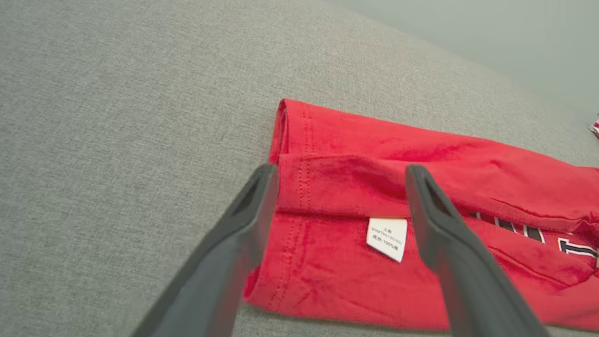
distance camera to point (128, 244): 17.0 cm
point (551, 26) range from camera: 63.8 cm
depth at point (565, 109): 42.1 cm
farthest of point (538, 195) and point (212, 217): point (538, 195)
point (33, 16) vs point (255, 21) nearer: point (33, 16)
